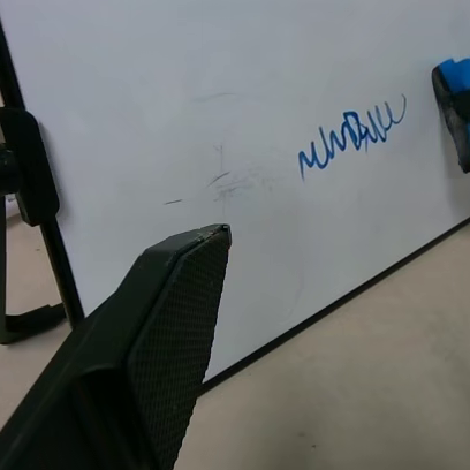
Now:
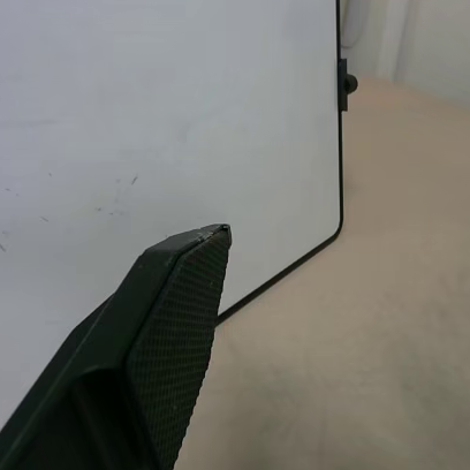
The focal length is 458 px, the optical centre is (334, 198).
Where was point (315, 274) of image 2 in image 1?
[455, 247]
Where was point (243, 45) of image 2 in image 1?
[408, 19]
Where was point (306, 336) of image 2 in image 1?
[451, 307]
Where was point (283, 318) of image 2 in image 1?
[427, 287]
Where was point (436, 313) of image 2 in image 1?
out of view
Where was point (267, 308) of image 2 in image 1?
[412, 276]
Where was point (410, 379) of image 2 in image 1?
out of view
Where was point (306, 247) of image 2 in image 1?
[449, 220]
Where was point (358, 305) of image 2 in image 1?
out of view
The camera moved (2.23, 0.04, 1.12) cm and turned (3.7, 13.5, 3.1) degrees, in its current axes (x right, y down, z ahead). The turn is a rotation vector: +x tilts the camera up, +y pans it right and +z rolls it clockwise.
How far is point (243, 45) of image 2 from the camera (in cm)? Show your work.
Same point in image 1: (408, 19)
Lens distortion: small
With the camera's turn undone = (408, 19) rotated by (-3.7, -13.5, -3.1) degrees = (290, 53)
Disparity in x = 290 - 243 = 47 px
Pixels from centre = 290 - 334 = -44 px
Depth = (focal length * move right - pixels from centre * move ahead) / disparity = (458 * 2.23 - (-44) * 1.12) / 47 = (1021.34 - (-49.28)) / 47 = 1070.62 / 47 = 22.8 cm
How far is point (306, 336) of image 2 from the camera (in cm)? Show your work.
Same point in image 1: (451, 307)
Lens distortion: small
With the camera's turn undone = (451, 307) rotated by (-3.7, -13.5, -3.1) degrees = (348, 331)
Disparity in x = 348 - 306 = 42 px
Pixels from centre = 348 - 334 = 14 px
Depth = (focal length * move right - pixels from centre * move ahead) / disparity = (458 * 2.23 - 14 * 1.12) / 42 = (1021.34 - 15.68) / 42 = 1005.66 / 42 = 23.9 cm
